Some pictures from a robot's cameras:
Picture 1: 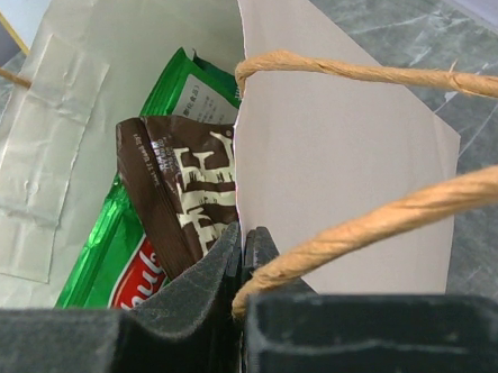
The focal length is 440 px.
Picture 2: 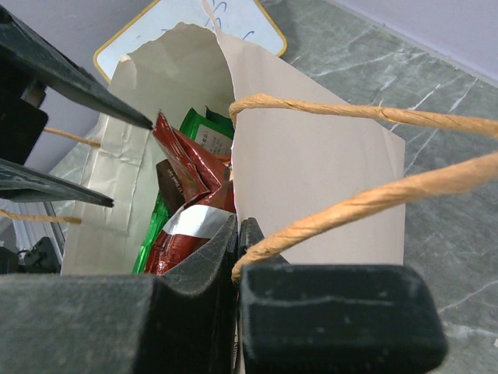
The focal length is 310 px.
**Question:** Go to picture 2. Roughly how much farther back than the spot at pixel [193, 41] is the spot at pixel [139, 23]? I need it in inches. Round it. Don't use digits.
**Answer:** Twelve inches

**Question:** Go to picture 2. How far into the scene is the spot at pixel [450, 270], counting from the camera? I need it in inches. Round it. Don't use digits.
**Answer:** Fourteen inches

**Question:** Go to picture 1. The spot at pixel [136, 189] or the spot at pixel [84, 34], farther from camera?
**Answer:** The spot at pixel [84, 34]

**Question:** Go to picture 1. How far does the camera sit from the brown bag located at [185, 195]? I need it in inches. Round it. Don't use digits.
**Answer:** Nine inches

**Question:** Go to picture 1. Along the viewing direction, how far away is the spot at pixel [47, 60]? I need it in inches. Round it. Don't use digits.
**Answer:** Eleven inches

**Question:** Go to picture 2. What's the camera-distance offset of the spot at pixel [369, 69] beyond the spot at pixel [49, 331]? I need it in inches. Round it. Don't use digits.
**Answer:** Eighteen inches

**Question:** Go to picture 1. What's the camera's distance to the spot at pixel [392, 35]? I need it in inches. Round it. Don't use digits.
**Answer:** Twenty inches

